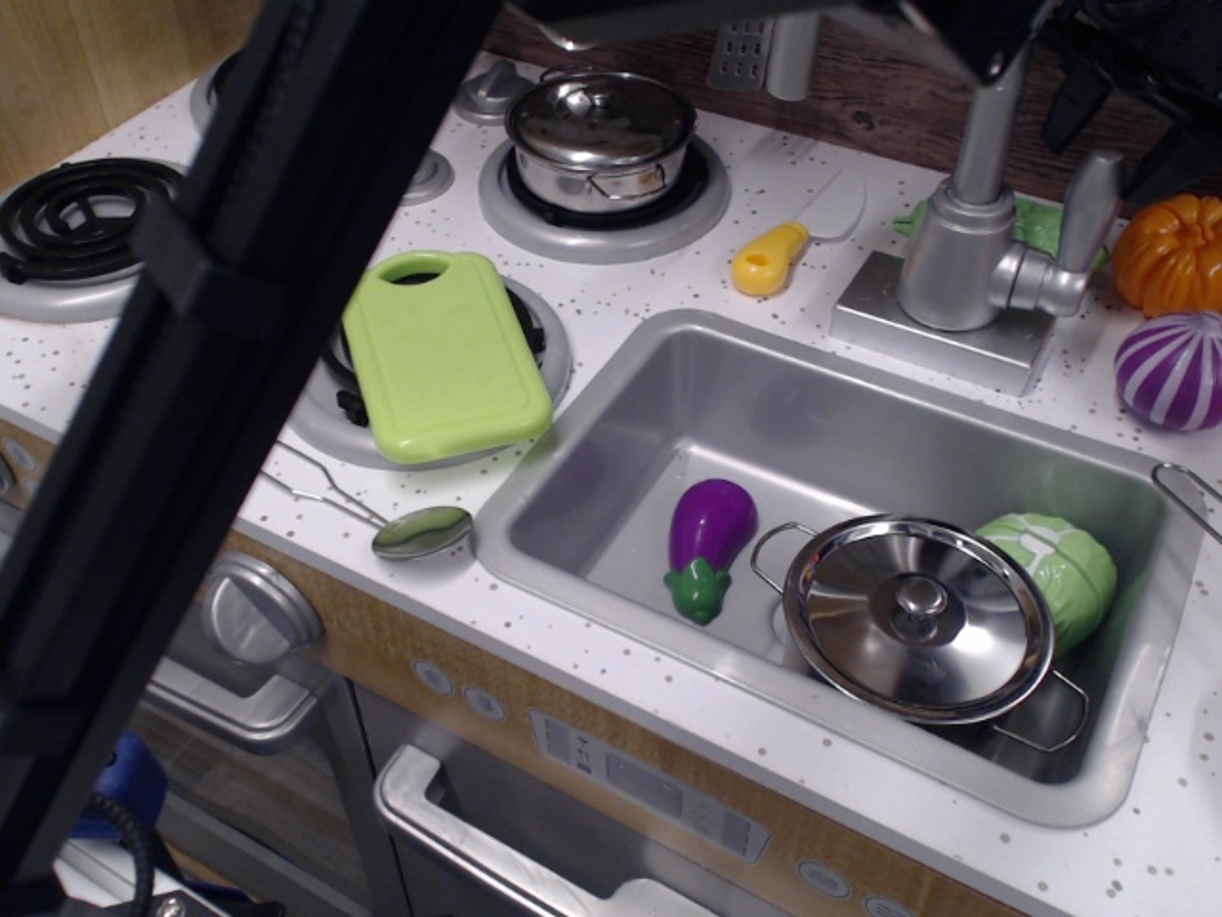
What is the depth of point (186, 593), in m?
0.18
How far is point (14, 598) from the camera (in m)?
0.17
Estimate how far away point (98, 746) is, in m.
0.18
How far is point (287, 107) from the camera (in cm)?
14.8
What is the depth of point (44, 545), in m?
0.17
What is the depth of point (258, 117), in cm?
15.2
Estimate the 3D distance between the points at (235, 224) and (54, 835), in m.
0.11
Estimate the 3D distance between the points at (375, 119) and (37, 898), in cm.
13.7
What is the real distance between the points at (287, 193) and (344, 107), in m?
0.01
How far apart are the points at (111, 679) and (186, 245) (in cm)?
6.8
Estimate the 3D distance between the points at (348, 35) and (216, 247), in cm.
3.3
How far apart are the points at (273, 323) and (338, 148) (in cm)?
2.6
